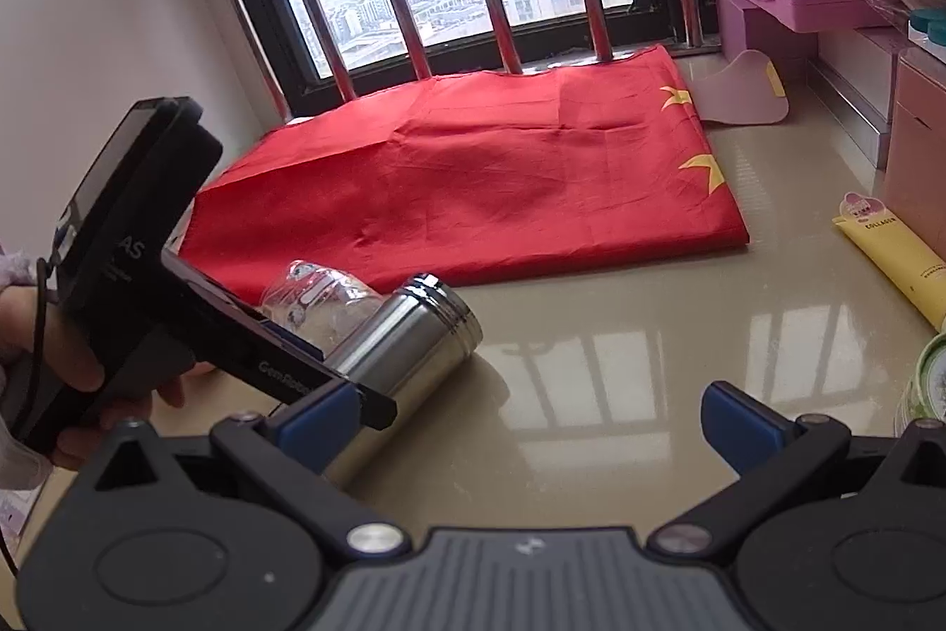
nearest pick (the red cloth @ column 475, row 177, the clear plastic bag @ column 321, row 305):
the clear plastic bag
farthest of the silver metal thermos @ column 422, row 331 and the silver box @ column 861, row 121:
the silver box
